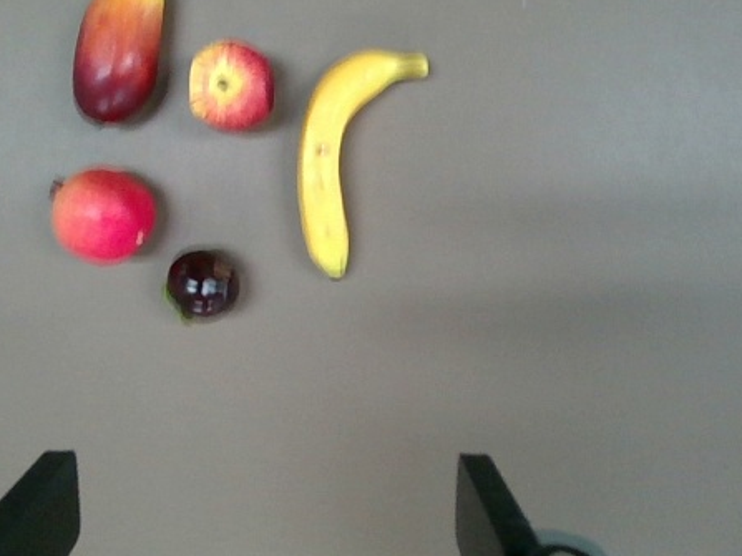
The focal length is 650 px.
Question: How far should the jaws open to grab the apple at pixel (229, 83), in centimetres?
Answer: About 6.3 centimetres

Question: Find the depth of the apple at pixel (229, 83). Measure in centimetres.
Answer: About 48.4 centimetres

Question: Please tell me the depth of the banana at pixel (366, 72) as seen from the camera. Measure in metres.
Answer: About 0.507 metres

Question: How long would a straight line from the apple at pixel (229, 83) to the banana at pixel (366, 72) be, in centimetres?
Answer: About 10.8 centimetres

